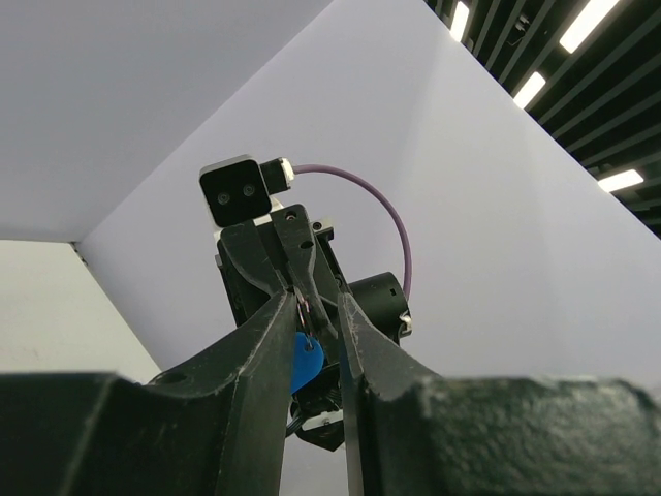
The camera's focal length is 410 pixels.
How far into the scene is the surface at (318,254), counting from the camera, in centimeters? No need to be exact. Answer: 25 cm
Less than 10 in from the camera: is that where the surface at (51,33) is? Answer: No
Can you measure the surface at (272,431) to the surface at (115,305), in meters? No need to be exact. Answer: 0.96 m
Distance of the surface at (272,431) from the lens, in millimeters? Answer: 99 mm
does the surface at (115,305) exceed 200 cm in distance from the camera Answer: No
